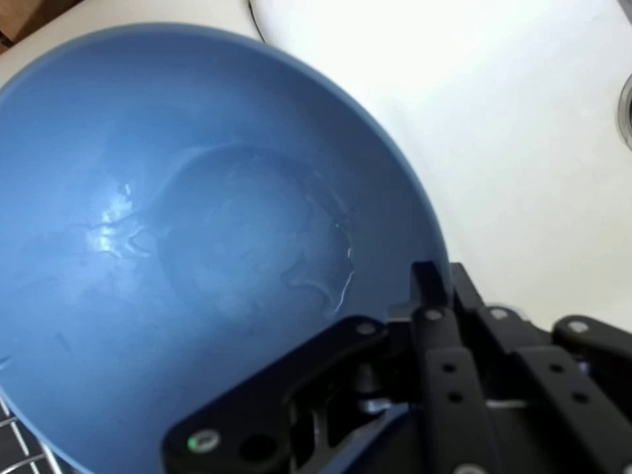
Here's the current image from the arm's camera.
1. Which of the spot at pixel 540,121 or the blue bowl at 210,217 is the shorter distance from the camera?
blue bowl at 210,217
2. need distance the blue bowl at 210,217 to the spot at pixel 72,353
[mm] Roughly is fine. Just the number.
79
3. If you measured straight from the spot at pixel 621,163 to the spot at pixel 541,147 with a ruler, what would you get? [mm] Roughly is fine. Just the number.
84
